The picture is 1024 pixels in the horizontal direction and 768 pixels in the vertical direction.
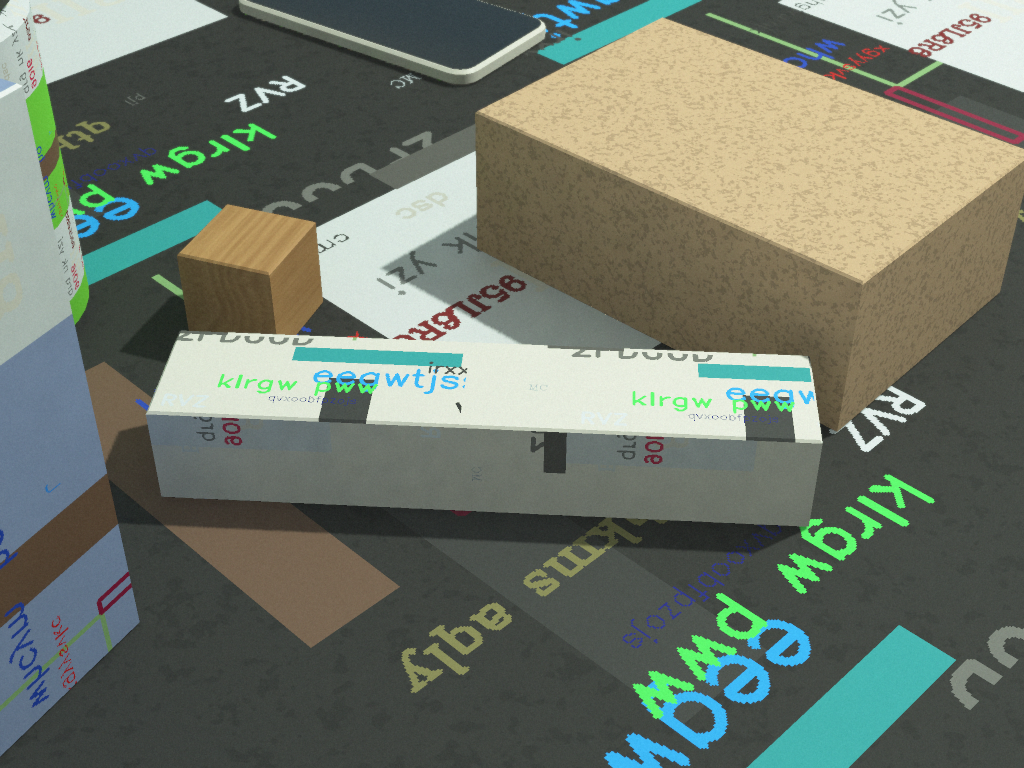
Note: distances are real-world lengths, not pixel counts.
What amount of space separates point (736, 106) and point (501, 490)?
0.622 feet

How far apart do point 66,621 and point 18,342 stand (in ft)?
0.300

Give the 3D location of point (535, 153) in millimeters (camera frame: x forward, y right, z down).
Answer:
(559, 9, -85)

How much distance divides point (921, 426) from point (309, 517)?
21.1cm

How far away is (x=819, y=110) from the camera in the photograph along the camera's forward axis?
1.874 feet

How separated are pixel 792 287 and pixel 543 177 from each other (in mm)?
110

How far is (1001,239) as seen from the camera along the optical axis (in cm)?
56.1

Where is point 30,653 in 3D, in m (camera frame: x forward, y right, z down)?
(0.408, -0.130, 0.073)

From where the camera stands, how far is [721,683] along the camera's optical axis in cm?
43.1

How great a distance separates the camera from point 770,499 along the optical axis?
0.475 m

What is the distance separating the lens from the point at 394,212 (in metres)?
0.632

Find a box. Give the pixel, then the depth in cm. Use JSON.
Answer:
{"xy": [488, 427], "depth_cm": 46.5}

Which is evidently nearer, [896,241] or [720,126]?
[896,241]

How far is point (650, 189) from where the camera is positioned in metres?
0.527

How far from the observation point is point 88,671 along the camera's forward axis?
0.435 m

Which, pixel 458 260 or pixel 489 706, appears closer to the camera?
pixel 489 706

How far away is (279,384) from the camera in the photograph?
1.580ft

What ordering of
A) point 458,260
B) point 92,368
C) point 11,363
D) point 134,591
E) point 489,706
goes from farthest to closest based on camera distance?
point 458,260, point 92,368, point 134,591, point 489,706, point 11,363
